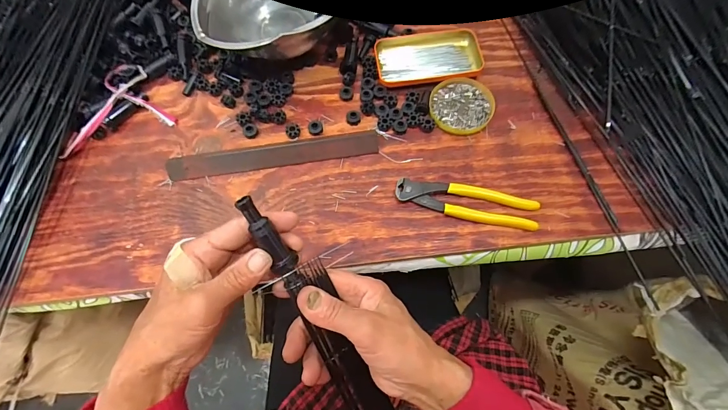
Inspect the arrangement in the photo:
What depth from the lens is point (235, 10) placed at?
51.7cm

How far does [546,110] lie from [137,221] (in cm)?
54.5

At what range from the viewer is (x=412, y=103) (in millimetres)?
478

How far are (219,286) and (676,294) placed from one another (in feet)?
2.02

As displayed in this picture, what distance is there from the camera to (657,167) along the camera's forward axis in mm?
436

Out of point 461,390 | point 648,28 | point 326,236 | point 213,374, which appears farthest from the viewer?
point 213,374

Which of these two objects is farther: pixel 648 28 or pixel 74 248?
pixel 648 28

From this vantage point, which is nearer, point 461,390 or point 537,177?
point 461,390

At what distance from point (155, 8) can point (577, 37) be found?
624 millimetres

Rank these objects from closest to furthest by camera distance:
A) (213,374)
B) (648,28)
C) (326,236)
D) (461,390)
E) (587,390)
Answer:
1. (461,390)
2. (326,236)
3. (648,28)
4. (587,390)
5. (213,374)

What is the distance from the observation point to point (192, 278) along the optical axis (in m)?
0.26

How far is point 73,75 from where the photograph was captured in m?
0.49

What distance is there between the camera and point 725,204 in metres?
0.41

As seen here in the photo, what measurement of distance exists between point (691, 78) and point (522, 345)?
0.66 m

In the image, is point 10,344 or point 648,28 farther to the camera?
point 10,344

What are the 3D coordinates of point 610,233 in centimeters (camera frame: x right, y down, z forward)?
(29.1, 3.4, 42.1)

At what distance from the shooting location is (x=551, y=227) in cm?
41.7

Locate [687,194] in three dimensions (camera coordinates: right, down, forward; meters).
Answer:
(0.383, -0.012, 0.421)

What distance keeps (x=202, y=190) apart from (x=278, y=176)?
97 millimetres

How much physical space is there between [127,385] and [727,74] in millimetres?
707

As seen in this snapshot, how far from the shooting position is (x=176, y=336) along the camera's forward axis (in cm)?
24.0

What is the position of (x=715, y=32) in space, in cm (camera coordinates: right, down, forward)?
(45.7, -22.4, 46.3)

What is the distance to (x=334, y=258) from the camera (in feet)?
1.32
